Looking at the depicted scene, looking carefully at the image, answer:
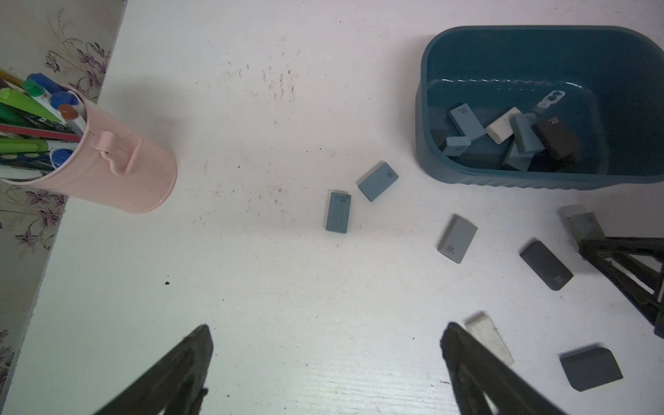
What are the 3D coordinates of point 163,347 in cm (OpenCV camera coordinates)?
(-18.8, 15.2, 26.4)

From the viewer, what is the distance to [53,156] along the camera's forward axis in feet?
0.64

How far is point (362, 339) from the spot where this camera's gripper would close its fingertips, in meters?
0.18

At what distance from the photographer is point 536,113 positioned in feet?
0.96

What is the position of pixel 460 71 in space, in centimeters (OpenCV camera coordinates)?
(17.2, -16.3, 30.3)

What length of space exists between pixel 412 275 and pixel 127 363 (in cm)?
33.6

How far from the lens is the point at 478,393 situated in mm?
79

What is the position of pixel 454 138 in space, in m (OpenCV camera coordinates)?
(0.135, -0.067, 0.249)

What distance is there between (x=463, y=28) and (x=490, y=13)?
0.470 feet

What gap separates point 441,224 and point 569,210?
0.14 m

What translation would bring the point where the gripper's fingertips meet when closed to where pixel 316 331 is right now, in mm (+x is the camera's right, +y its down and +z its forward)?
(-13, 81, 162)

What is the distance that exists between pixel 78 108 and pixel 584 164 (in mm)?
526

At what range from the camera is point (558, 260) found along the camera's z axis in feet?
0.82

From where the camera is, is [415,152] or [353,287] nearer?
[353,287]

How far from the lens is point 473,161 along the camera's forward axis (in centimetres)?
28.6

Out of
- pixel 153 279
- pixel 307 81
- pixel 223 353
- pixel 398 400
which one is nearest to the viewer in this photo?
pixel 398 400

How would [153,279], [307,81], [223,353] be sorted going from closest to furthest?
1. [223,353]
2. [153,279]
3. [307,81]

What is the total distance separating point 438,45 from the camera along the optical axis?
263 millimetres

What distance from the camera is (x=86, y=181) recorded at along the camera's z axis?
0.21 metres

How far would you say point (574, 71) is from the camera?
28.7 cm

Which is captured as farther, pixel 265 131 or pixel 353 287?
pixel 265 131

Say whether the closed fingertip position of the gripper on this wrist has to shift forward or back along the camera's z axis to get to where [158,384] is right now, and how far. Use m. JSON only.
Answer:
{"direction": "back", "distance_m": 0.029}

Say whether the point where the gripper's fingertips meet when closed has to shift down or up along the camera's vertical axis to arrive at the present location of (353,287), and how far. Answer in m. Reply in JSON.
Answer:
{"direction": "down", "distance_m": 0.038}

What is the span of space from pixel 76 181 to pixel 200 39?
0.889 ft

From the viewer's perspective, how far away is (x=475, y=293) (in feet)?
0.84

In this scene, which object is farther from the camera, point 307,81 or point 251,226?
point 307,81

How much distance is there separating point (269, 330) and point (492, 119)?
0.36m
